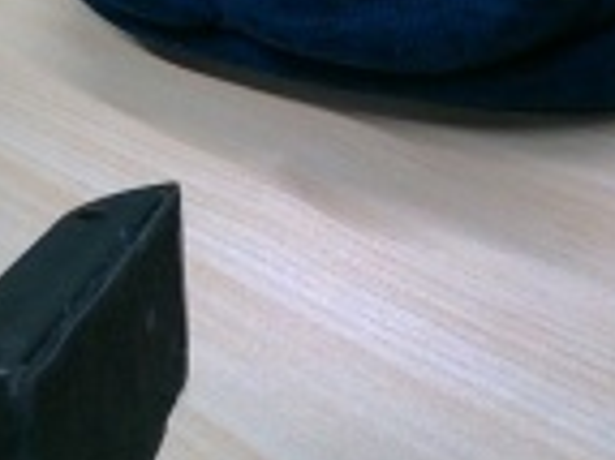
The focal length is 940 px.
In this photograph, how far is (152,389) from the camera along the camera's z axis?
0.294 ft

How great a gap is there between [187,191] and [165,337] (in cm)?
13.6

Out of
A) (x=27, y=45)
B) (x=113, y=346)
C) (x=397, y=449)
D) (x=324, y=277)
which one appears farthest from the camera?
(x=27, y=45)

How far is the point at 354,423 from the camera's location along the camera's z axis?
0.172 metres

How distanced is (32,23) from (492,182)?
164 millimetres

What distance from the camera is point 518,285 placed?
183mm

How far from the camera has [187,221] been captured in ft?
0.721

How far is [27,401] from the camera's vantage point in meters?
0.067

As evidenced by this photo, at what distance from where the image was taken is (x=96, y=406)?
0.255 feet

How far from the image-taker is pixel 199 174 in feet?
0.752

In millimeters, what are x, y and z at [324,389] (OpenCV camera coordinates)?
(4, 30, 179)

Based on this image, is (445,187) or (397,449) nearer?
(397,449)

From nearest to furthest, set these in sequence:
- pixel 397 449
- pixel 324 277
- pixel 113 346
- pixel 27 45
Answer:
1. pixel 113 346
2. pixel 397 449
3. pixel 324 277
4. pixel 27 45

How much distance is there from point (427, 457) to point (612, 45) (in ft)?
0.297

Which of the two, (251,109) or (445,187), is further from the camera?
(251,109)

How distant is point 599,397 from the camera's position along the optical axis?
16.3 centimetres

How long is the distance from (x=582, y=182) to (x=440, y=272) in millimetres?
38

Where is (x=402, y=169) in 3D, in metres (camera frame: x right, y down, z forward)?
(0.022, -0.014, 0.213)

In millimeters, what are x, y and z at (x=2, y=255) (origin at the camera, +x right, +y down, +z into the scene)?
(-70, 6, 227)

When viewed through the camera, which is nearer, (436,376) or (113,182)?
(436,376)

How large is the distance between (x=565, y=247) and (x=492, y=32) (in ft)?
0.152

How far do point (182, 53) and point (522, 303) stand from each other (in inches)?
5.13

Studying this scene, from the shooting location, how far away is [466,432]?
16.6 cm
